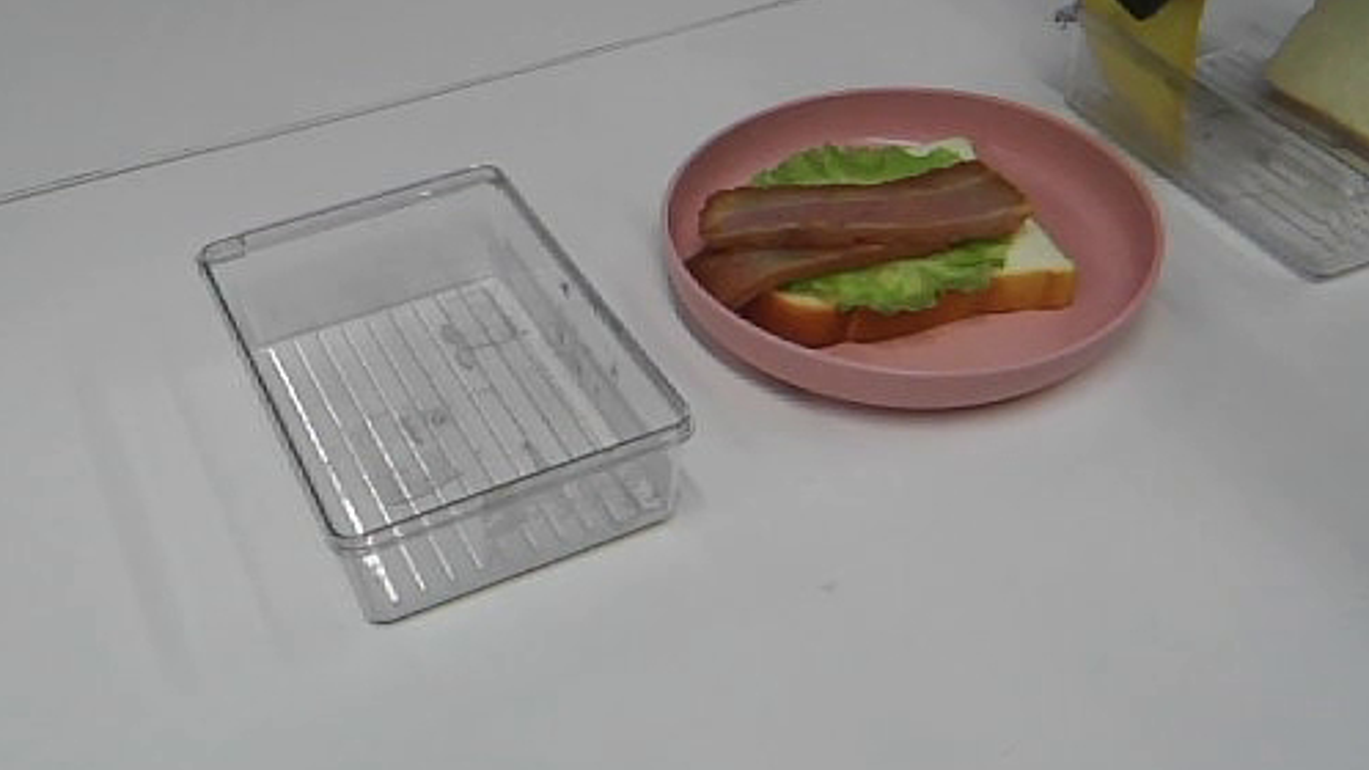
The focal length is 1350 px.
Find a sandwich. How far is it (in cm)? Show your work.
Location: (856, 243)
Opposite edges: (688, 259), (1041, 225)
Size in the image = √((1041 − 688)² + (259 − 225)²) = 355 px
Actual size ≈ 15.0 cm
Distance = focal length × actual size / size in the image = 1350 × 15.0 / 355 = 57.0 cm
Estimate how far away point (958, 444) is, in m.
0.53
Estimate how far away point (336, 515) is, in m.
0.46
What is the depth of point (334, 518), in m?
0.46
